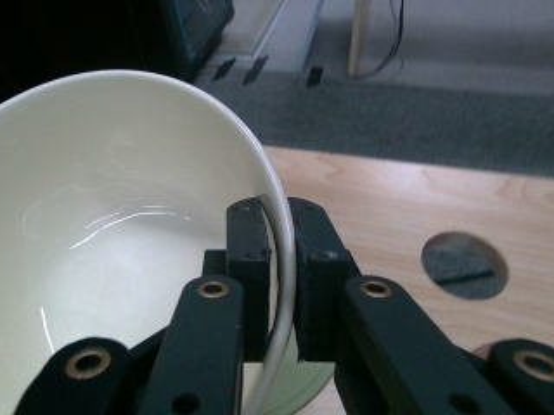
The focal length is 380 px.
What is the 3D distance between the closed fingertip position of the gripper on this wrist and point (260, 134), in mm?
1235

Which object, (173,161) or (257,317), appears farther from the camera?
(173,161)

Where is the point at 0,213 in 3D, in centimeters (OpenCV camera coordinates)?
(-12.0, 0.3, 15.2)

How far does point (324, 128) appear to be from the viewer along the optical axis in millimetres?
1314

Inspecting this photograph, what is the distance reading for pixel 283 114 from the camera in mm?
1378

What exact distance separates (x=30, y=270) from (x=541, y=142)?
1.417 metres

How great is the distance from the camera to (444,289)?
0.782 ft

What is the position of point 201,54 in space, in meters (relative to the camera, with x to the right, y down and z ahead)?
(-0.323, -0.652, 1.573)

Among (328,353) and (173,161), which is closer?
(328,353)

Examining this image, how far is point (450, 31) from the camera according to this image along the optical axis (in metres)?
1.660

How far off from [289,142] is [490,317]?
1093 millimetres

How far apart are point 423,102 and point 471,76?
0.800 ft

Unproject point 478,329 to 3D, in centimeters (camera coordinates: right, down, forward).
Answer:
(11.2, 6.9, 22.2)

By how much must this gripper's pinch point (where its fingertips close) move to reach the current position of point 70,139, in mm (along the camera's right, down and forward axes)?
(-88, -36, 43)

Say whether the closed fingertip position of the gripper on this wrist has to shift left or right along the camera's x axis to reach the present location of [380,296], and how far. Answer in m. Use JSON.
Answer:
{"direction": "right", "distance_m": 0.020}

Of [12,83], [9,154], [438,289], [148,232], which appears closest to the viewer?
[9,154]

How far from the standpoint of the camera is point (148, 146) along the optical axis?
6.36 inches

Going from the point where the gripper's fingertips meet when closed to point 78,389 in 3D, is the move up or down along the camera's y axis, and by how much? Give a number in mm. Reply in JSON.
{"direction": "down", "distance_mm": 18}

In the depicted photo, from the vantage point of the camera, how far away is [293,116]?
1.364 metres

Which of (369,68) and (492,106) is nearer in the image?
(492,106)

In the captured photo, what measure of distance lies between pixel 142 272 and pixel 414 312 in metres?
0.144

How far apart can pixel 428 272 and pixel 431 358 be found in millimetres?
207

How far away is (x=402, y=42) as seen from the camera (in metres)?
1.634

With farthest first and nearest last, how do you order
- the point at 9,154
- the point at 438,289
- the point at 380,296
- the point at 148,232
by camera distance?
1. the point at 438,289
2. the point at 148,232
3. the point at 9,154
4. the point at 380,296

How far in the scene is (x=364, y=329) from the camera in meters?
0.062

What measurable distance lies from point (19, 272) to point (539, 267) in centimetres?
28.8

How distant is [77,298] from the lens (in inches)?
6.70
